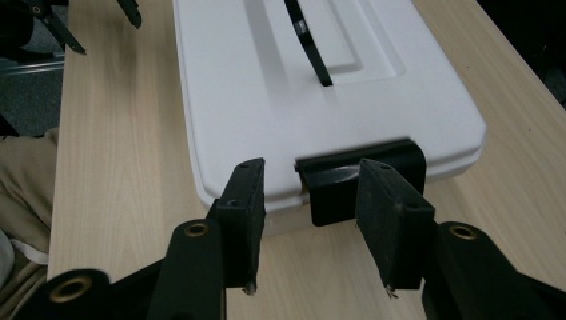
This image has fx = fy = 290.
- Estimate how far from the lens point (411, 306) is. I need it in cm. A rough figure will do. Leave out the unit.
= 26
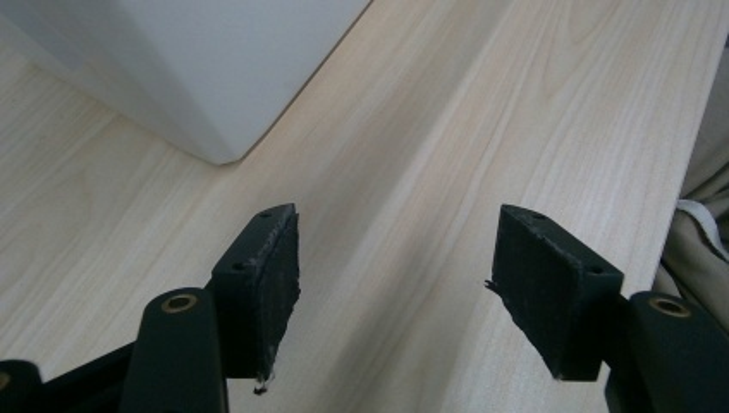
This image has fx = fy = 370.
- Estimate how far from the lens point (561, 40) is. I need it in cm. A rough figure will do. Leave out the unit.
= 20
